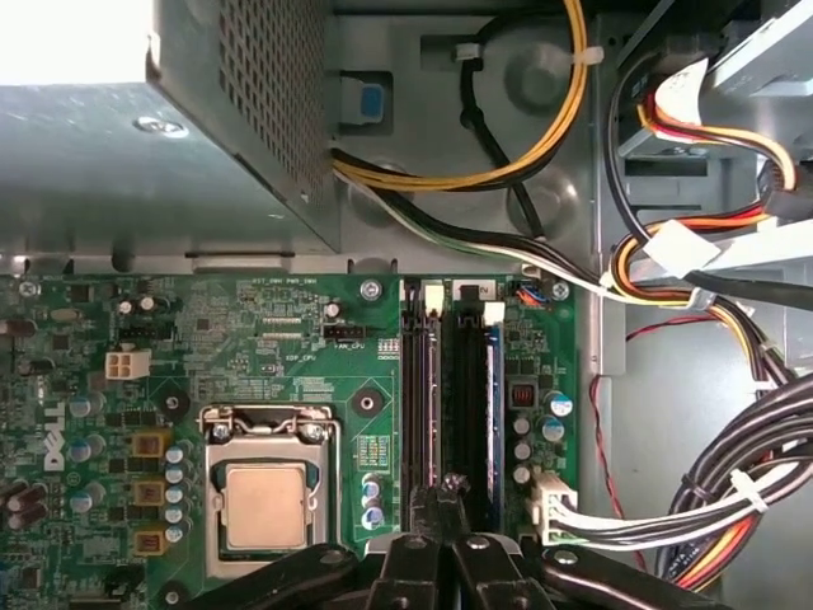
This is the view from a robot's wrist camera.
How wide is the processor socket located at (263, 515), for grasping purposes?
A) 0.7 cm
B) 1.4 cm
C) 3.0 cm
C) 3.0 cm
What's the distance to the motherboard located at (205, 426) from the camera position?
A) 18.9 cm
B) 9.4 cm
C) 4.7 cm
A) 18.9 cm
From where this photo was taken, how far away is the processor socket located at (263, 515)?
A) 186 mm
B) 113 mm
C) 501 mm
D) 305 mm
A) 186 mm
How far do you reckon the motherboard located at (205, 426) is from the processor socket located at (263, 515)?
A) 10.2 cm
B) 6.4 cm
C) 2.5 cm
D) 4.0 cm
D) 4.0 cm
